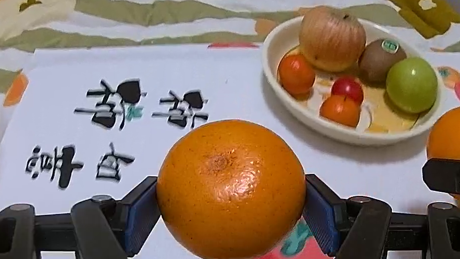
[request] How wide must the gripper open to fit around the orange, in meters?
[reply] It measures about 0.054 meters.
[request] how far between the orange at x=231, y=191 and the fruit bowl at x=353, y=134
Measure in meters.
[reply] Around 0.202 meters, point to point.
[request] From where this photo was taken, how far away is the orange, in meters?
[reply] 0.121 meters from the camera.
